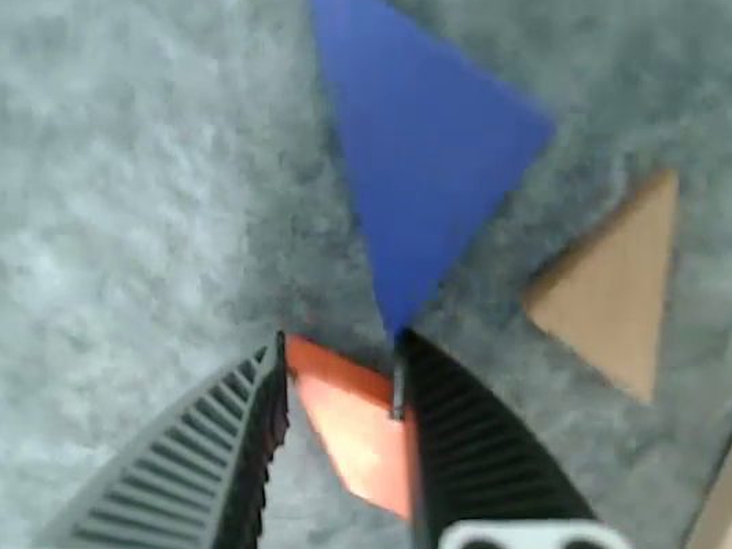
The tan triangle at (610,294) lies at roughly 11 cm from the camera.
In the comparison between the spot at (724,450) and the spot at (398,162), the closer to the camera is the spot at (398,162).
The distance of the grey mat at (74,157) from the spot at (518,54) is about 7 cm.
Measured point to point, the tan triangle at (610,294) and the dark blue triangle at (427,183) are 4 cm apart.
